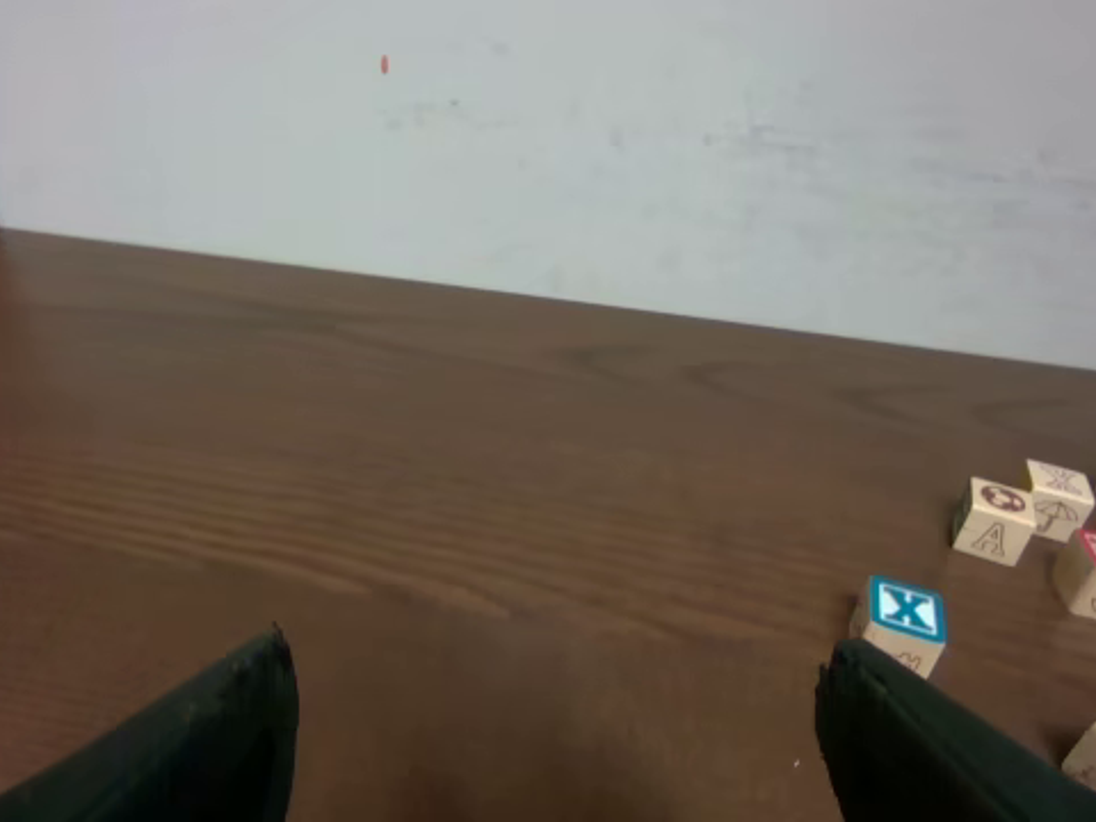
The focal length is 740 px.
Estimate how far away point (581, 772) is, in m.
0.262
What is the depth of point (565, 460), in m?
0.424
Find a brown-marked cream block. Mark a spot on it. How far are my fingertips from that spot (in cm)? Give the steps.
Where the fingertips would meet: pixel (554, 674), depth ≈ 9.5 cm
Brown-marked cream block: pixel (994, 524), depth ≈ 36.9 cm
Forward = object depth - fingertip depth = 36.9 - 9.5 = 27.4 cm
Right of the fingertips ≈ 21.8 cm
Down from the fingertips ≈ 2.2 cm
Distance = √(forward² + right² + down²) = √(27.4² + 21.8² + 2.2²) = 35.1 cm
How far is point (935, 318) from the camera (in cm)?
59.1
